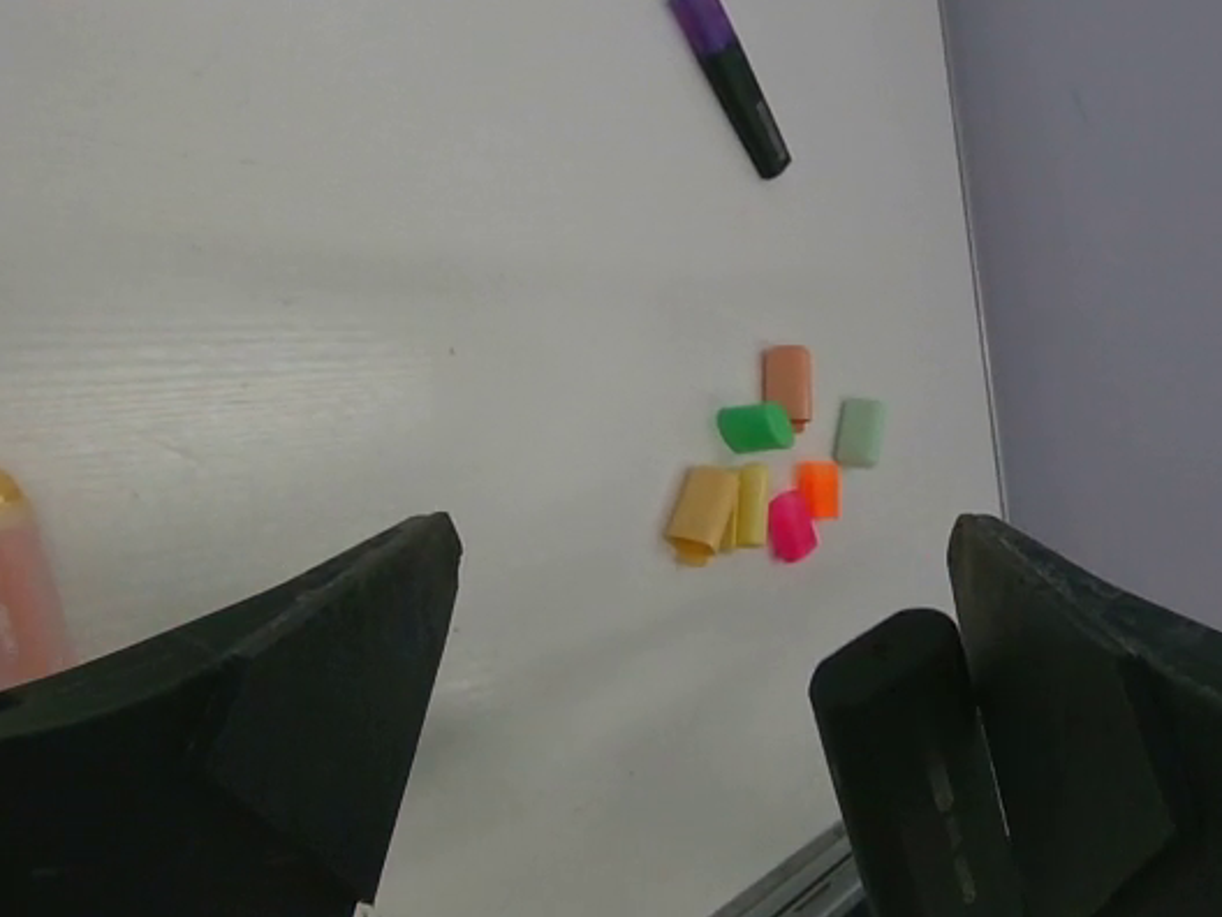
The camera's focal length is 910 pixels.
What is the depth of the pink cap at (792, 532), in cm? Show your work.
Real size ≈ 3.5 cm
Edges: (792, 492), (792, 561)
Size in pixels = 561 − 492 = 69 px
Depth = focal length × real size ÷ size in pixels = 910 × 3.5 ÷ 69 = 46.2 cm
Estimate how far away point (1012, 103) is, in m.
0.74
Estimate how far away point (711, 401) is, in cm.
43.9
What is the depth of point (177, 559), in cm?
25.0
